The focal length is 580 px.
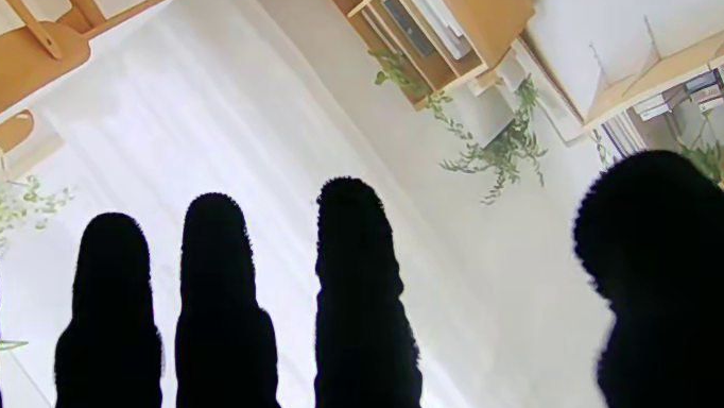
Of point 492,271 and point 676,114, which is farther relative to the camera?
point 676,114

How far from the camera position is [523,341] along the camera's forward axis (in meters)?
0.63

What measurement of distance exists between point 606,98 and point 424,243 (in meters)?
0.37

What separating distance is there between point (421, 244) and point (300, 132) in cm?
15.6

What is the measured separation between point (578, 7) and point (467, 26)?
0.697 ft

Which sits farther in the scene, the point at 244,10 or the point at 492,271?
the point at 492,271

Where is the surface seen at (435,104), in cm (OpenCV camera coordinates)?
(7.0, -10.0, 59.9)

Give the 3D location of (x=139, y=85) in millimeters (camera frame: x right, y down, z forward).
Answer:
(-187, -100, 460)

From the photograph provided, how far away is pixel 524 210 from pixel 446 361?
0.607 feet

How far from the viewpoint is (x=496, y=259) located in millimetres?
616

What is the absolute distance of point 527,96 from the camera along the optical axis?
26.59 inches

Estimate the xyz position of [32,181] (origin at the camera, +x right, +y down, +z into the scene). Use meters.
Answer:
(-0.256, -0.016, 0.413)

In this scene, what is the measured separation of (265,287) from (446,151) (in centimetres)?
23.1

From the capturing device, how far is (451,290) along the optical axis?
57.9 cm

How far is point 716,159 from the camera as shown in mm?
956

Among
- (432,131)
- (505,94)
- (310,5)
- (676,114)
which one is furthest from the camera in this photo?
(676,114)

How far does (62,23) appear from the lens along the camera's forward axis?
43.8 centimetres

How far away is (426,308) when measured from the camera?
22.03 inches

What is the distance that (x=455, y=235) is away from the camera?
592 millimetres

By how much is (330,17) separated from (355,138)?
121mm

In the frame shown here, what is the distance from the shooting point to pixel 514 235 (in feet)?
2.08

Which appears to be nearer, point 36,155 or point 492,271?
point 36,155

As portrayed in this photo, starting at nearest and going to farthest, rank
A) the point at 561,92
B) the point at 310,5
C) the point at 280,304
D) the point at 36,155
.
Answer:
the point at 36,155, the point at 280,304, the point at 310,5, the point at 561,92
